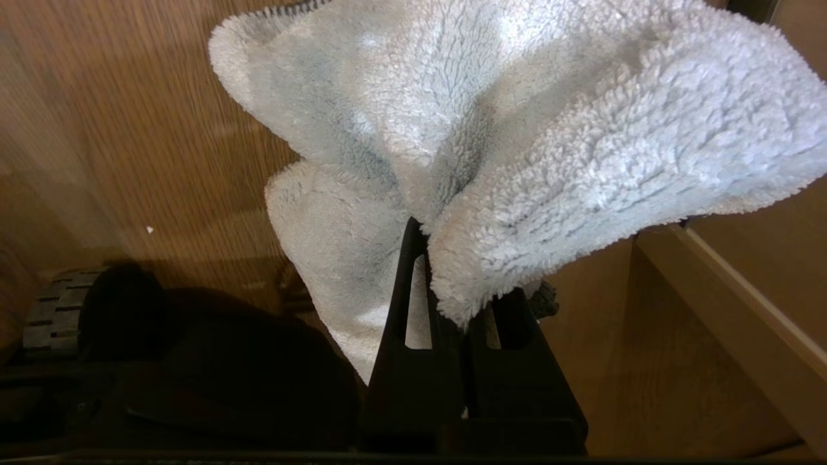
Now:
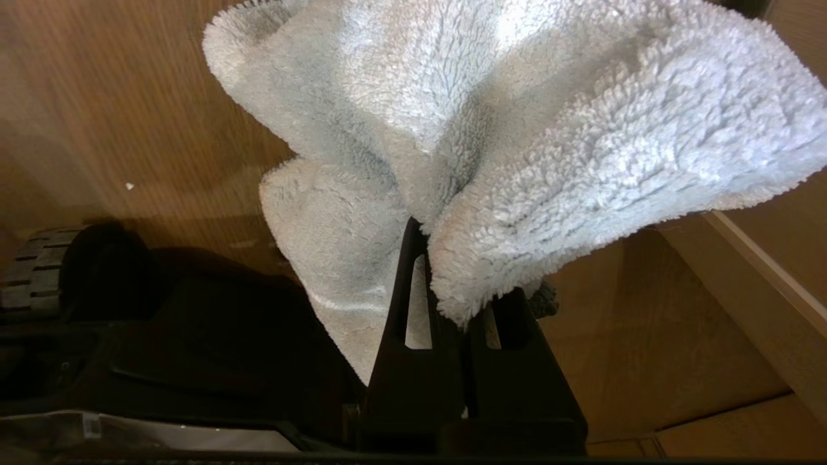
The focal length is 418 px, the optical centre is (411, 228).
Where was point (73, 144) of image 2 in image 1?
[100, 190]
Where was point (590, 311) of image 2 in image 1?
[597, 353]
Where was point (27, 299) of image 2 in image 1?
[47, 340]
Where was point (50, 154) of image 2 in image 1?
[78, 200]
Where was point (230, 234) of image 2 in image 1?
[243, 276]
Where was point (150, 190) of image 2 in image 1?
[169, 233]
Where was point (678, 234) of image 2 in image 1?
[680, 277]
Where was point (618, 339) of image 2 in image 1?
[627, 382]
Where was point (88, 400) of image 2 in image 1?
[102, 440]
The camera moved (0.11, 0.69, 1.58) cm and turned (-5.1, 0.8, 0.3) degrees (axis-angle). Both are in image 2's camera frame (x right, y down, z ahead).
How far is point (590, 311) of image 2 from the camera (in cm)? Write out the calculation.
In image 1: (597, 353)
Lens distortion: small
Corrected for the turn = (597, 353) rotated by (5.1, -0.8, -0.3) degrees = (587, 312)
Parallax in x = 587 - 590 = -3 px, too small to triangulate
Estimated depth ≈ 71.9 cm
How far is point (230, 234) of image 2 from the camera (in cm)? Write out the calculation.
In image 1: (243, 276)
Lens distortion: small
Corrected for the turn = (243, 276) rotated by (5.1, -0.8, -0.3) degrees = (237, 240)
Parallax in x = 237 - 230 = 7 px, too small to triangulate
Estimated depth ≈ 49.8 cm
